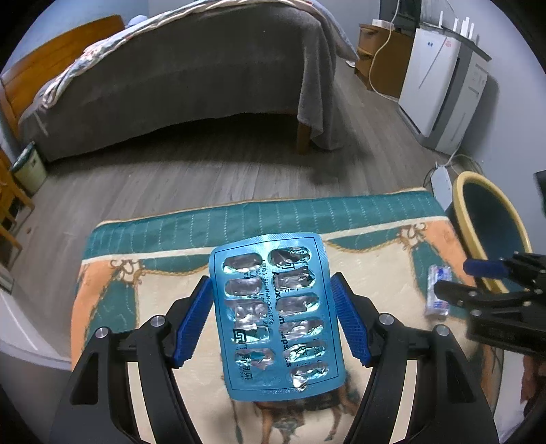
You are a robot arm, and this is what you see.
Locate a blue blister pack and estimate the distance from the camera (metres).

<273, 314>, 0.10 m

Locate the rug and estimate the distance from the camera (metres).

<163, 290>, 0.18 m

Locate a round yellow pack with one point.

I don't see the round yellow pack anywhere in the frame.

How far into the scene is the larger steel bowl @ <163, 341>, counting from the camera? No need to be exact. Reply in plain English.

I can't find the larger steel bowl in this picture.

